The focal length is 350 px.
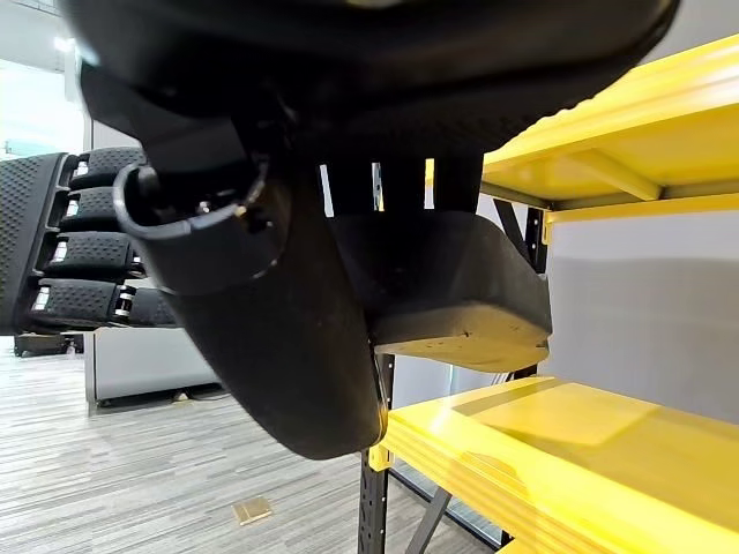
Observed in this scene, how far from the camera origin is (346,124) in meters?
0.060

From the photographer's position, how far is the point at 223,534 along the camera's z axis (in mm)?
1156

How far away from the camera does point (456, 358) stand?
0.135 m

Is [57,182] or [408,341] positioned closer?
[408,341]

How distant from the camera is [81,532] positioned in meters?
1.125

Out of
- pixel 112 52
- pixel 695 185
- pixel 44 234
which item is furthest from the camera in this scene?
pixel 695 185

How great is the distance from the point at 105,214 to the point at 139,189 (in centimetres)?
11.9

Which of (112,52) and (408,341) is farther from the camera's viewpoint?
(408,341)

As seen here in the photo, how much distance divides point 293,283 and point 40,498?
1.884 meters

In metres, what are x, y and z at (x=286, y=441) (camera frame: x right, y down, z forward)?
(-0.021, 0.042, 0.094)

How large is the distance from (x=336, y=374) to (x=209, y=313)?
1.25 inches

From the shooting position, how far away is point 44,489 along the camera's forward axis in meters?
1.322

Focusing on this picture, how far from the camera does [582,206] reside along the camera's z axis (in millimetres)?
586

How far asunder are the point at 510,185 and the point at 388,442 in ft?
1.243

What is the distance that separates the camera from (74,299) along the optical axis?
14.5 cm

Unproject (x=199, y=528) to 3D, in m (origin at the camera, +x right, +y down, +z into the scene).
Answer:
(-0.571, 0.830, 1.181)

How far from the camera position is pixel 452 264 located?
0.098 m

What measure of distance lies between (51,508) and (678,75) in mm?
1918

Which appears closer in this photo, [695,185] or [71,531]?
[695,185]

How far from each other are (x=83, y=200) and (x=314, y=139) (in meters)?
0.146

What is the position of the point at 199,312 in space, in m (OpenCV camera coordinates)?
(-0.030, 0.005, 0.063)

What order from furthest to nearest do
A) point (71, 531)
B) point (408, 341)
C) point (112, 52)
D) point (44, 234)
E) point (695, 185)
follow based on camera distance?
point (71, 531) → point (695, 185) → point (44, 234) → point (408, 341) → point (112, 52)

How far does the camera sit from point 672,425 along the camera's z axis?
16.35 inches
